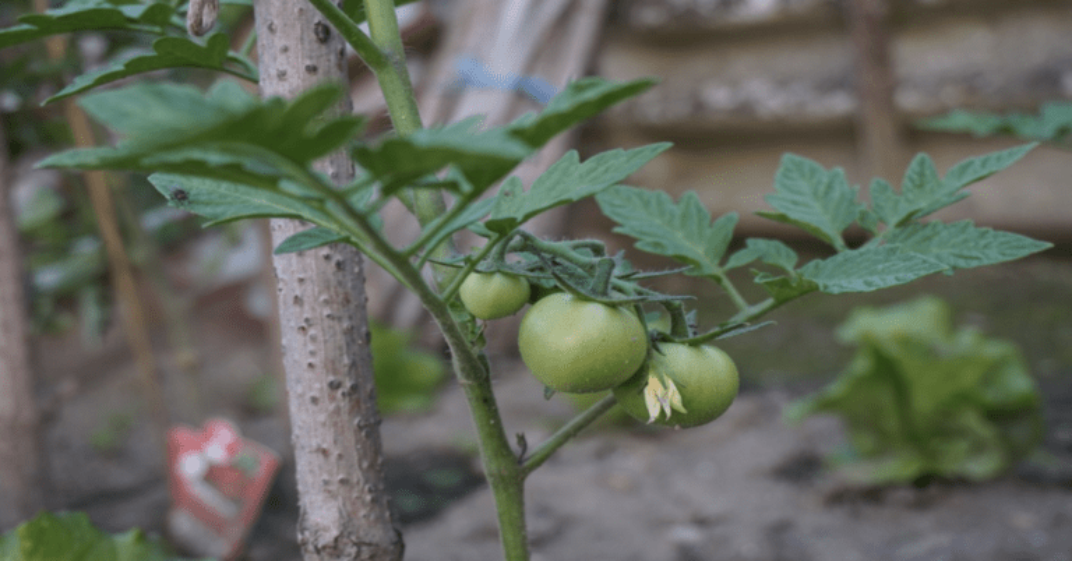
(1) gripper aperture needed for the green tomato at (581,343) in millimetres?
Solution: Around 48 mm, I'd say.
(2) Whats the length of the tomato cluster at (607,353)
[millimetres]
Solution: 110 mm.
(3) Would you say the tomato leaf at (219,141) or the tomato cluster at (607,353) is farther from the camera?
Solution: The tomato cluster is deeper.
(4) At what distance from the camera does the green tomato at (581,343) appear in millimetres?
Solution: Approximately 442 mm.
